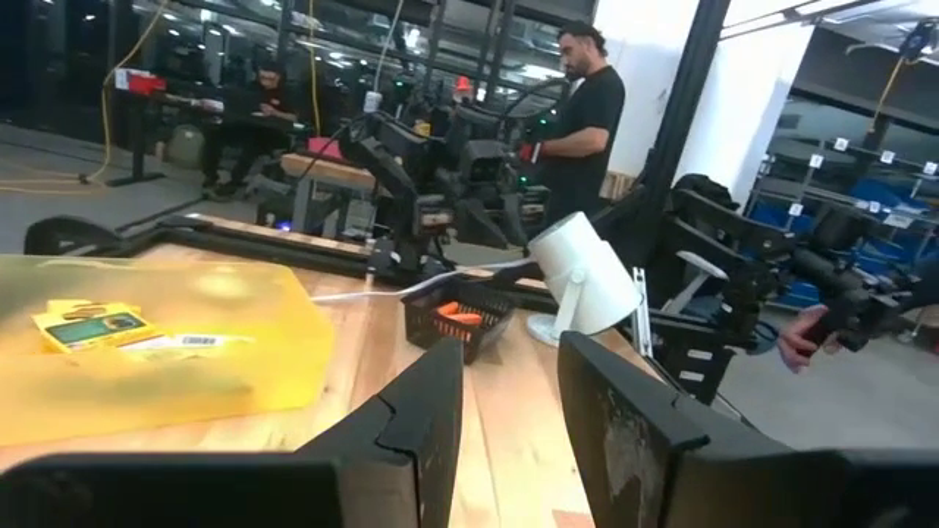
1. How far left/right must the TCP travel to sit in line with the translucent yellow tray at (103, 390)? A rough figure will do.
left by 26 cm
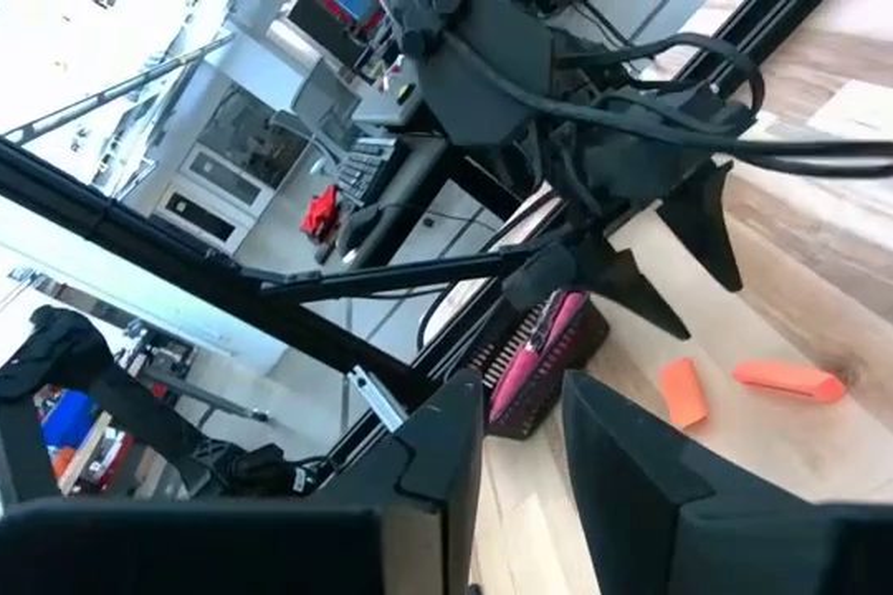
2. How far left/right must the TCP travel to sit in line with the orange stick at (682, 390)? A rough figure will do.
right by 14 cm
